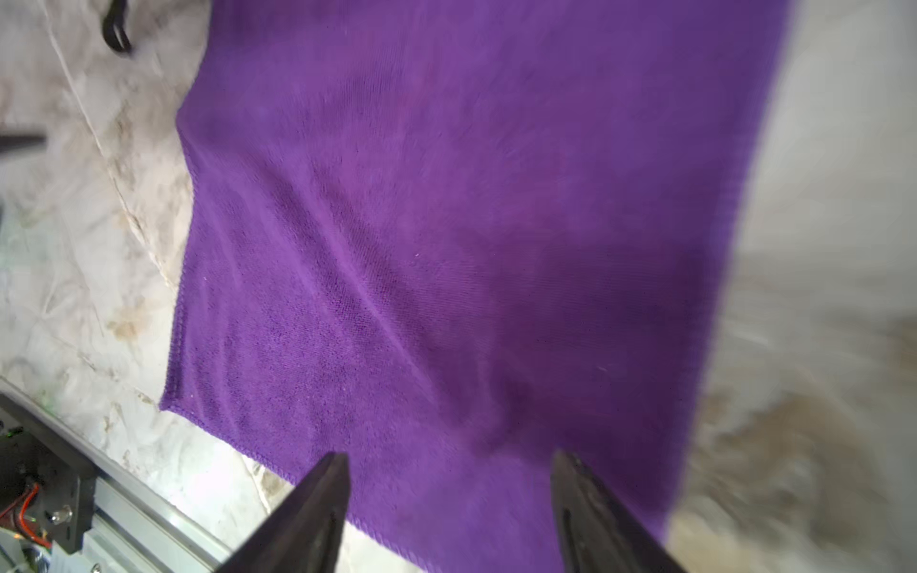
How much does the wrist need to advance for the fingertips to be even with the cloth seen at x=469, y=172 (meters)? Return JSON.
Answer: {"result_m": 0.083}
